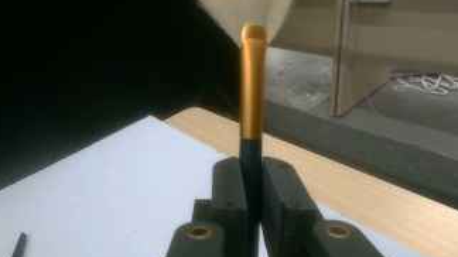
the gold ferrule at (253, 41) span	32 millimetres
